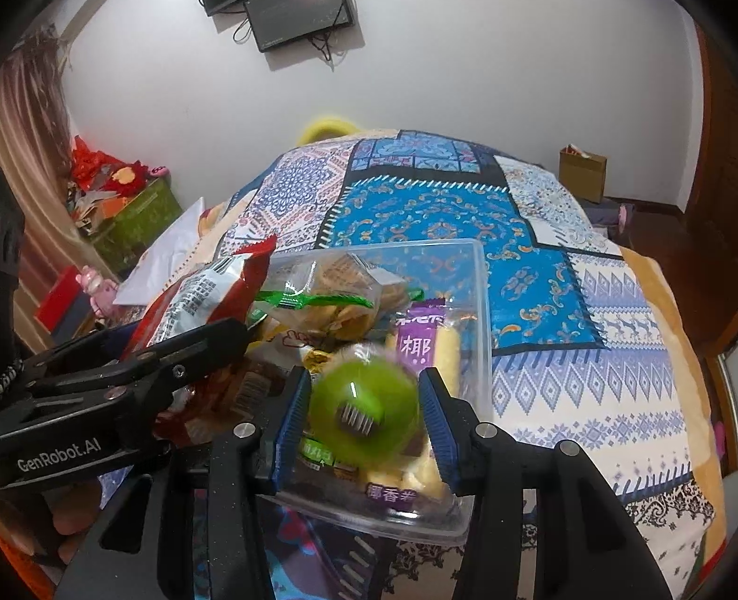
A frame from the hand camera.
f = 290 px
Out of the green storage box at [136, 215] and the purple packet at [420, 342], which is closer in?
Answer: the purple packet
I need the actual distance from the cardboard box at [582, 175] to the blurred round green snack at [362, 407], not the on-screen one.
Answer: 120.8 centimeters
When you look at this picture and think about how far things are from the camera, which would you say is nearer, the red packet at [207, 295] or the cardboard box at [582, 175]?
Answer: the red packet
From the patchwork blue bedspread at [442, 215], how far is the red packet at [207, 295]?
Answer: 24.6 centimeters
